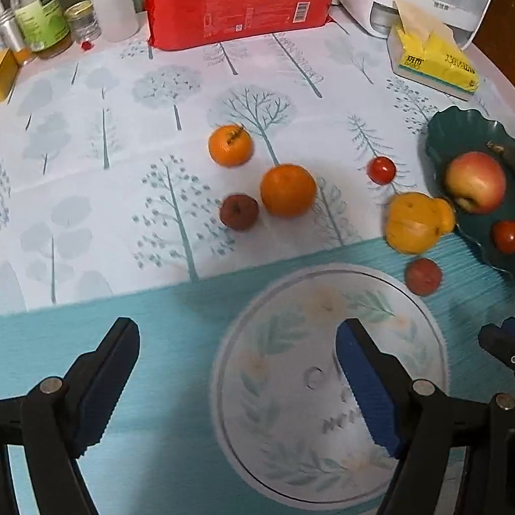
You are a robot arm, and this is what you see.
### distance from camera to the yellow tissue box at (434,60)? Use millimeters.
That's 313 millimeters.

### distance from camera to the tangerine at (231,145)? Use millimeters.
That's 264 millimeters.

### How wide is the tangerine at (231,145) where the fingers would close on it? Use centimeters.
Around 4.1 centimeters across.

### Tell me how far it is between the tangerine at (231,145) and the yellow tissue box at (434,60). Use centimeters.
33.1 centimeters

